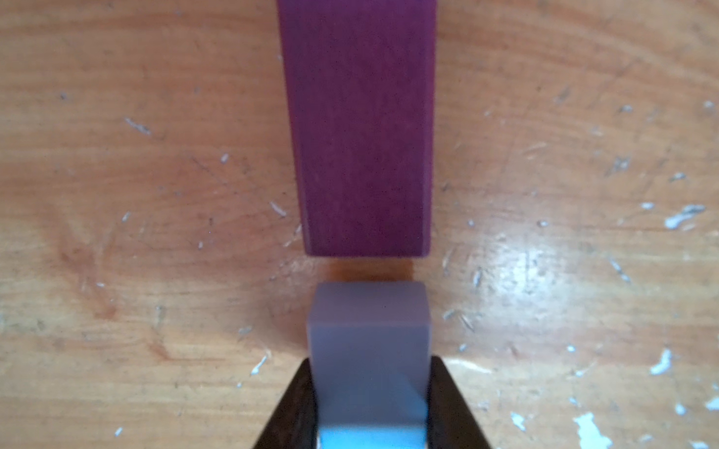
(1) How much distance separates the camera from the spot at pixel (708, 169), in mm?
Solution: about 73 millimeters
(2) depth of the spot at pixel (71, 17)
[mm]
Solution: about 73 millimeters
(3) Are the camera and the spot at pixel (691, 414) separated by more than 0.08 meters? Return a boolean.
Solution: true
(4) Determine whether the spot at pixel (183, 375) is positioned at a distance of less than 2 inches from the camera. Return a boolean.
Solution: false
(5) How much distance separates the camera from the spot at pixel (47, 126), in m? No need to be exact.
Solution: about 0.08 meters
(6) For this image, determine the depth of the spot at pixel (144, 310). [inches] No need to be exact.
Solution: about 4 inches
